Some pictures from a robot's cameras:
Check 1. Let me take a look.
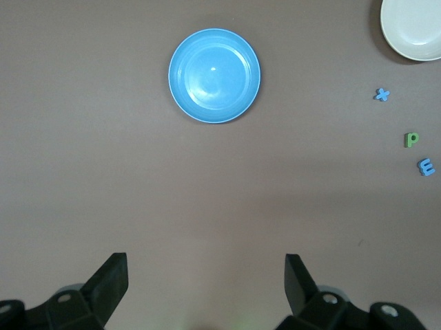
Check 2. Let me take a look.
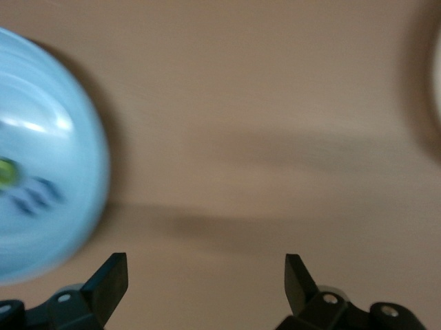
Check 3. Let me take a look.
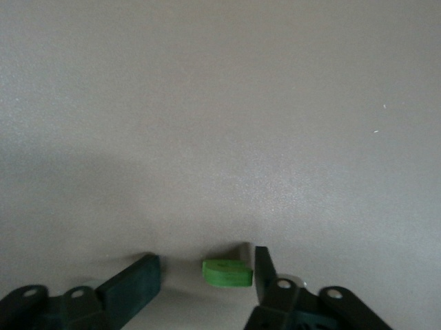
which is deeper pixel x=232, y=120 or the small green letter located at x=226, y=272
pixel x=232, y=120
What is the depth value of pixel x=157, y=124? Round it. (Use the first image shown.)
about 62 centimetres
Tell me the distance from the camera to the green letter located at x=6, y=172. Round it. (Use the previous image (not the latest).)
about 21 centimetres
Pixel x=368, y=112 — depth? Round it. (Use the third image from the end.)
about 60 centimetres
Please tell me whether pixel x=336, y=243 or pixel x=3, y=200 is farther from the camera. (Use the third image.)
pixel x=336, y=243
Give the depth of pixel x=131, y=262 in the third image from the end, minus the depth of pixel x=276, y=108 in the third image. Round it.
50 centimetres
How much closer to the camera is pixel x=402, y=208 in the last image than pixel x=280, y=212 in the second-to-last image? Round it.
5 centimetres
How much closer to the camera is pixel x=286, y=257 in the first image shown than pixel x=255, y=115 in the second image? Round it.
8 centimetres
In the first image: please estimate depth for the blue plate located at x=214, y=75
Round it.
about 59 centimetres
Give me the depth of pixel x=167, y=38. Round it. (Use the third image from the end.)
about 59 centimetres
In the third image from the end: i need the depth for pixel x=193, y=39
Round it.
about 57 centimetres
